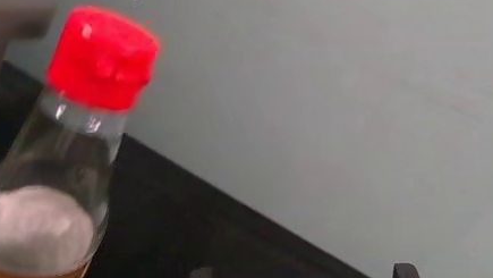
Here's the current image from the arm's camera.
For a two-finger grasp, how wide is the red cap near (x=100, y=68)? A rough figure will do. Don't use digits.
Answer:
one inch
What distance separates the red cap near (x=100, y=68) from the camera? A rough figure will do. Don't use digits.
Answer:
five inches
